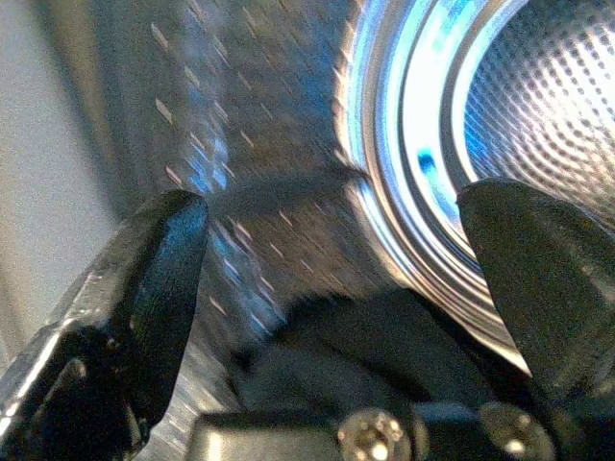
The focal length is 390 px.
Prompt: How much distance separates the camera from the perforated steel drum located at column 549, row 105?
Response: 44.8 centimetres

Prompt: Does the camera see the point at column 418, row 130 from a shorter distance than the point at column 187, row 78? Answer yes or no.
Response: no

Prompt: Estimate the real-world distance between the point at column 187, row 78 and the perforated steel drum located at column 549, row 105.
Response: 39.8 centimetres

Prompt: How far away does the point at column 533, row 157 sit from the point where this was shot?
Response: 46.6 centimetres

